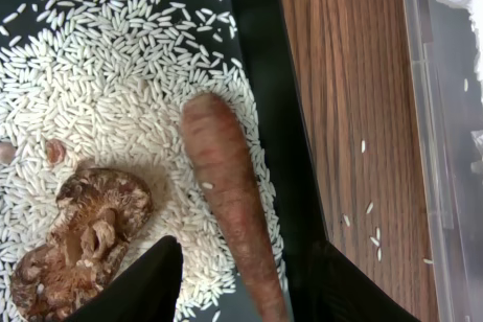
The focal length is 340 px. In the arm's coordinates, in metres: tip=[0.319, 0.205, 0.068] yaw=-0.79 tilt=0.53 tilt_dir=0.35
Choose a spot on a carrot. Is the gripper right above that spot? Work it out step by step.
Carrot: pixel (216, 147)
Going straight down, the gripper lands at: (213, 211)
Offset right in the picture: about 0.001 m
Offset up in the picture: about 0.029 m
Picture right, in the arm's axes = (cos(yaw), sin(yaw)) = (cos(-0.79), sin(-0.79)) = (0.704, -0.710)
Picture up, in the arm's axes = (-sin(yaw), cos(yaw)) = (0.710, 0.704)
Move = offset right * picture right + offset up * picture up = 0.001 * (0.704, -0.710) + 0.029 * (0.710, 0.704) = (0.021, 0.020) m
New position = tip + move = (0.319, 0.205) + (0.021, 0.020) = (0.340, 0.225) m
Length of the move = sqrt(0.021^2 + 0.020^2) = 0.029 m
Lined up (within 0.02 m)? 0.029 >= 0.02, so no
